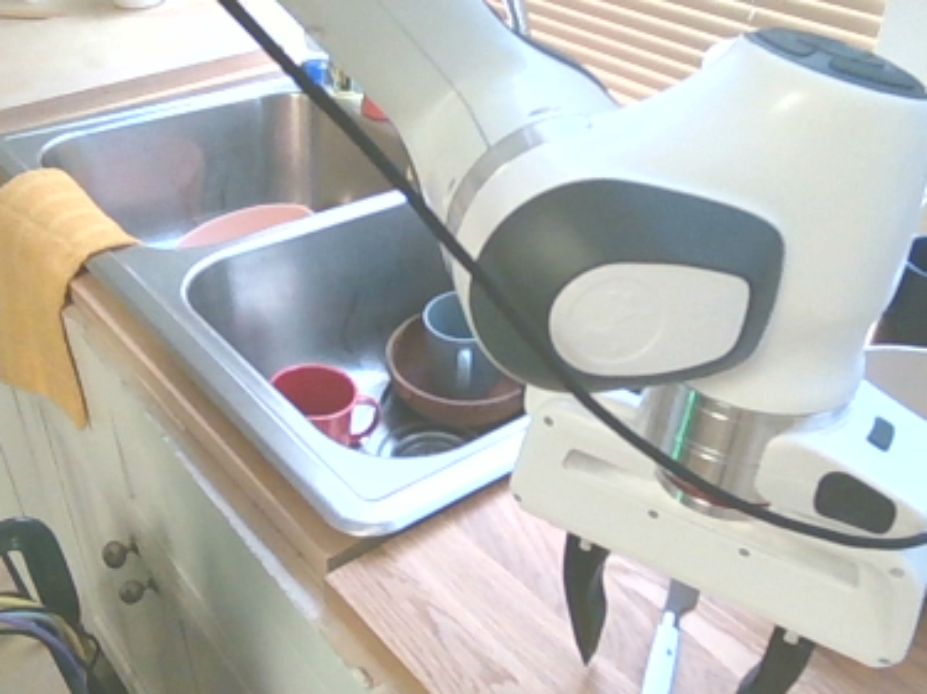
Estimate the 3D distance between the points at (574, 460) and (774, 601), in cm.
11.1
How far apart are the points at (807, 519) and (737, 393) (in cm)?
6.9
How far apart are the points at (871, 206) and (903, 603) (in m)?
0.173
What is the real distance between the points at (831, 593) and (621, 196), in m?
0.219
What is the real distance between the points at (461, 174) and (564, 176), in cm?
6.1
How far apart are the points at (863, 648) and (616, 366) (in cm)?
19.6
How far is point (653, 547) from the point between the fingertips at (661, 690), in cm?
11.4
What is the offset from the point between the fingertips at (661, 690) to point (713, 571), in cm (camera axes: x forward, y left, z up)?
-8.0, -0.5, 8.1
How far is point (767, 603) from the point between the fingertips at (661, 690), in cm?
11.6
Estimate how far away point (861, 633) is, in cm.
42.6
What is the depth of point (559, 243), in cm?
31.9
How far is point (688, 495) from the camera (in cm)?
43.0
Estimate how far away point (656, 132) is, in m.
0.331
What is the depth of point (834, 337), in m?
0.364
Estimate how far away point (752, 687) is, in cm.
48.4
